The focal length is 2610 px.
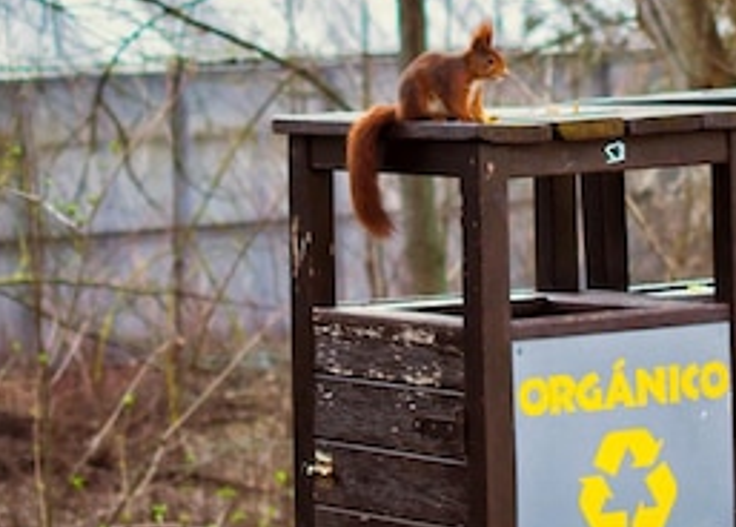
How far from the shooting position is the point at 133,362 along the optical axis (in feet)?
52.1

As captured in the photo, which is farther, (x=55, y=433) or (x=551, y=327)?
(x=55, y=433)

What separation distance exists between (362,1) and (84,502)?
4.93 m

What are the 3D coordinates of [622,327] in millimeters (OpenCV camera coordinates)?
(620, 157, 6345)

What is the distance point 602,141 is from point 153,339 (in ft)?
31.1

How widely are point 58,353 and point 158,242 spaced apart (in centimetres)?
251

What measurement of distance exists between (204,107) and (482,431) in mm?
13407

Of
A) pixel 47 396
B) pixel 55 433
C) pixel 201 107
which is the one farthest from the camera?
pixel 201 107

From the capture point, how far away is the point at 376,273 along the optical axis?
15.0m

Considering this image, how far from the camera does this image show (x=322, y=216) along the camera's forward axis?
672 cm

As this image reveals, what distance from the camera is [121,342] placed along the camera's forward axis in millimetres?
16043

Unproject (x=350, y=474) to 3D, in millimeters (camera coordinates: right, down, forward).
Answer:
(-43, 524, 6499)

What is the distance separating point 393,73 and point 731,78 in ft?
13.3

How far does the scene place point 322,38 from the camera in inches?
747

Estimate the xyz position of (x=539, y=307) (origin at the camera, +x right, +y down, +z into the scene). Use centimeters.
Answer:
(45, 12, 684)

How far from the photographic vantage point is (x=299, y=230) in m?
6.72

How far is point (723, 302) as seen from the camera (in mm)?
6550

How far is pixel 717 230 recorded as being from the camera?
655cm

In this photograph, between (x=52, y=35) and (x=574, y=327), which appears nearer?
(x=574, y=327)

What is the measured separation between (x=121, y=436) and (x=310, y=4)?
256 inches

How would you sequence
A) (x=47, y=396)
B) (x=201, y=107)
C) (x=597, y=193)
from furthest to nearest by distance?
(x=201, y=107)
(x=47, y=396)
(x=597, y=193)

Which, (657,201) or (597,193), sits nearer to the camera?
(597,193)

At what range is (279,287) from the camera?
1861 cm
